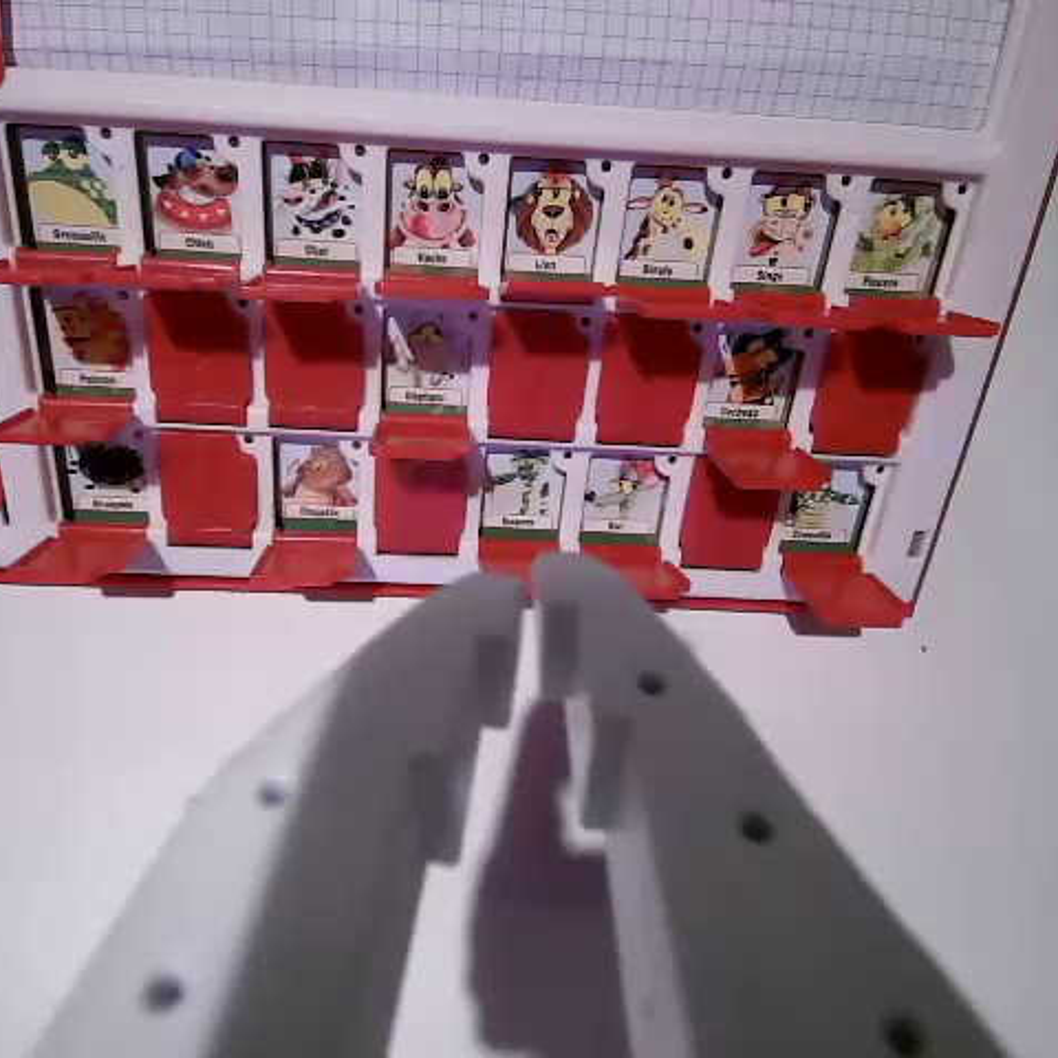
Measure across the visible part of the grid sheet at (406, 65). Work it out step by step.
Physical span ≈ 24.3 cm
Edge pixels: (20, 65), (995, 65)
Apparent span = 995 − 20 = 975 px
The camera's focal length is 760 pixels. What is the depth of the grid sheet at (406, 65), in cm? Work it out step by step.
Distance from the camera = focal length × physical span / apparent span = 760 × 24.3 / 975 = 18.9 cm
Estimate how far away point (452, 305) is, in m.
0.210
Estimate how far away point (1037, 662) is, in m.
0.252
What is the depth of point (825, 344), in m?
0.219
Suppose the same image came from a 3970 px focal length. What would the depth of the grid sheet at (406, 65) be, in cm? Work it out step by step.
Distance from the camera = focal length × physical span / apparent span = 3970 × 24.3 / 975 = 98.9 cm
